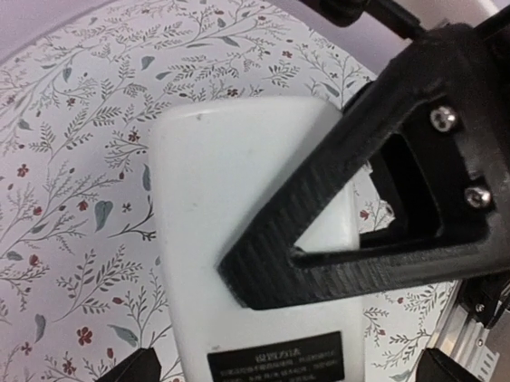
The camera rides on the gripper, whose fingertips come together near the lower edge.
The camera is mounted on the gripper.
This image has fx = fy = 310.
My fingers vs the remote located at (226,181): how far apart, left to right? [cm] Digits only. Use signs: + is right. -1.5
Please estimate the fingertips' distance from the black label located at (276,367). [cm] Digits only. 2.0
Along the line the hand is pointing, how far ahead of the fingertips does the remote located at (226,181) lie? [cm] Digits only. 0.7
